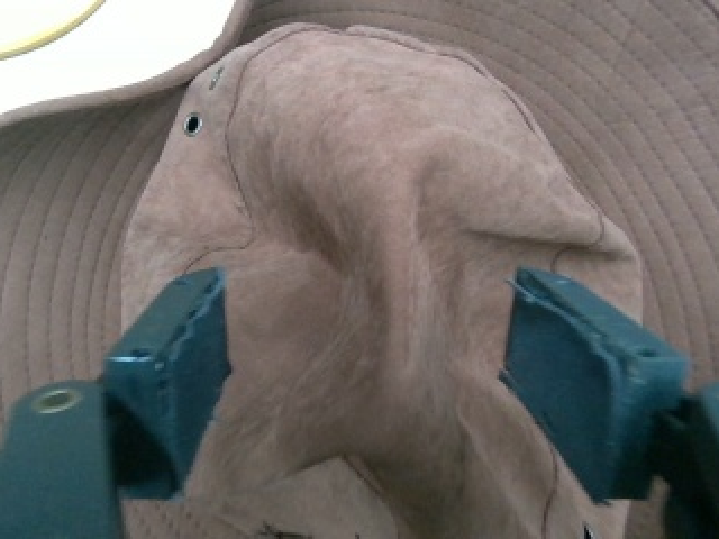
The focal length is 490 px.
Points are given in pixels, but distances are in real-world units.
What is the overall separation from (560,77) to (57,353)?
0.27 metres

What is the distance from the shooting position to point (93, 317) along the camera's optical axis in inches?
8.31

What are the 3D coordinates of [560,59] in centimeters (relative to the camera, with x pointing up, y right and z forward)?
(10.4, 9.9, 24.7)

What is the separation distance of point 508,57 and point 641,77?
2.53 inches

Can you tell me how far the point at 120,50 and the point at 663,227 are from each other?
27.9 cm

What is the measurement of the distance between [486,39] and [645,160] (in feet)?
0.32

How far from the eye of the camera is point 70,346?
0.675 feet

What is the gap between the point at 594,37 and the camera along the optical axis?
24.8cm

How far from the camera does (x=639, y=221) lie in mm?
236

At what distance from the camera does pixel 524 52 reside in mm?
247

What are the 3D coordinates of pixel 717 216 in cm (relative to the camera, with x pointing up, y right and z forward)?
(2.4, 16.5, 23.6)

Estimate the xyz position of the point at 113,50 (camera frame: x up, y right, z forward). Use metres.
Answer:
(0.112, -0.126, 0.240)

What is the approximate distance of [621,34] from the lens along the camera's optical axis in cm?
24.7

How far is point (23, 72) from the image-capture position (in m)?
0.24

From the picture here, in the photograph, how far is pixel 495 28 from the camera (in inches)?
9.75

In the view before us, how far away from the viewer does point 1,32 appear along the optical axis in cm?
24.1
